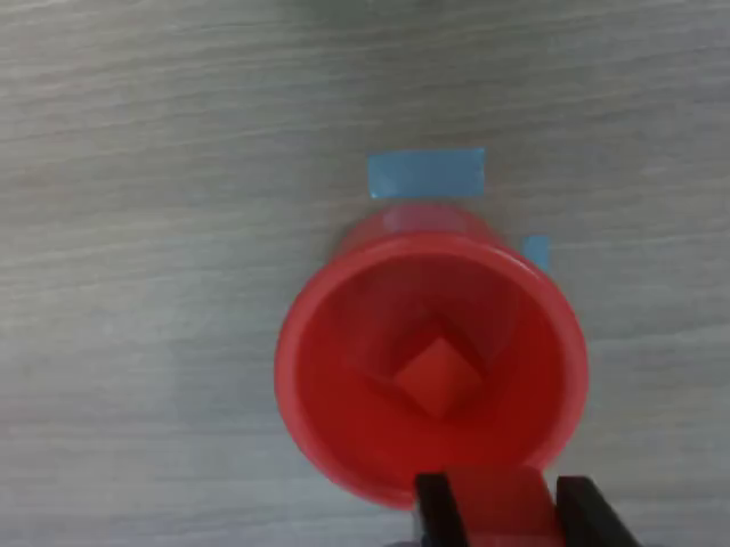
Please report the distance between the lens and pixel (347, 391). Tell me briefly. Approximately 26.4cm.
Farther one, pixel (673, 292) or pixel (309, 350)? Tell me briefly. Pixel (673, 292) is the more distant one.
How far away does pixel (703, 132) sit from the point where this was shot? Tell me briefly. I'd say 25.6cm.
